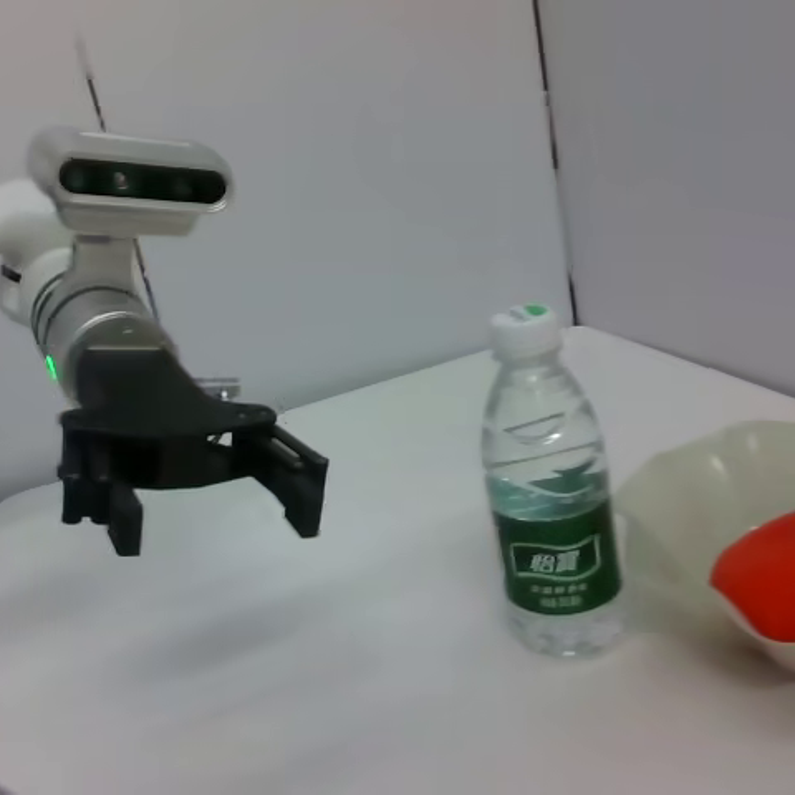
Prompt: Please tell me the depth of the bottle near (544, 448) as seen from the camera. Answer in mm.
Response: 475 mm

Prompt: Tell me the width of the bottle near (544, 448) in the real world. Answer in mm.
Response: 57 mm

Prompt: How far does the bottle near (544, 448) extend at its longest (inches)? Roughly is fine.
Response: 7 in

